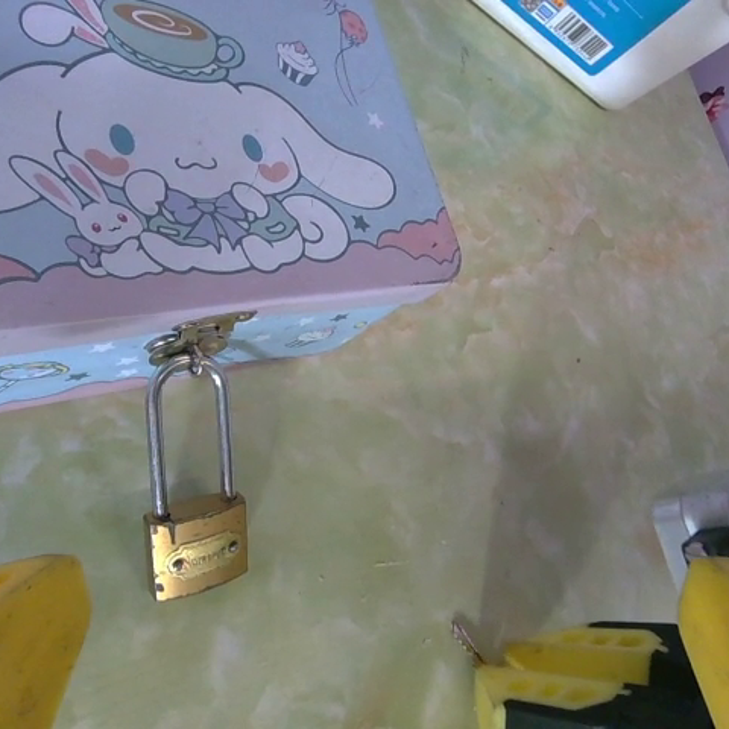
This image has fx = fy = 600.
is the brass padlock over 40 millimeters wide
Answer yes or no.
No
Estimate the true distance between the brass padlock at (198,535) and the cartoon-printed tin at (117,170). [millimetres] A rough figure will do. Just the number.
103
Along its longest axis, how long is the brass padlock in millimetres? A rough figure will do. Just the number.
73
